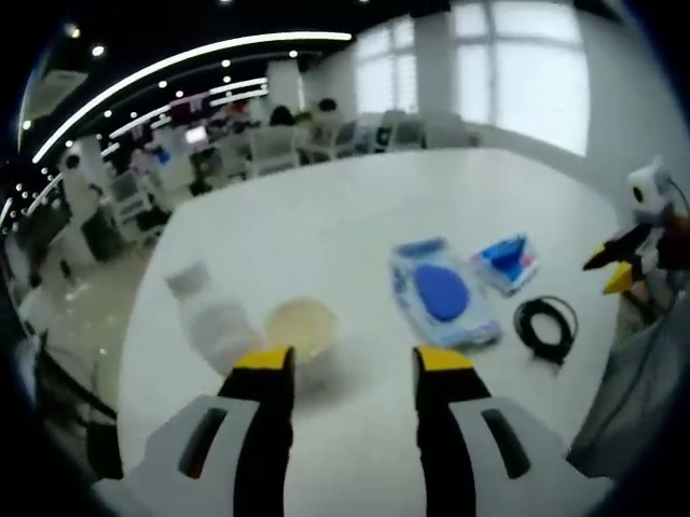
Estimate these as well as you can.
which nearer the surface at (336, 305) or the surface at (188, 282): the surface at (188, 282)
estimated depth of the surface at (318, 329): 0.20 m
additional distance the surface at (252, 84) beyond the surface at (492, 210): 3.42 m
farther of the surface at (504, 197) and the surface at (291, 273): the surface at (504, 197)
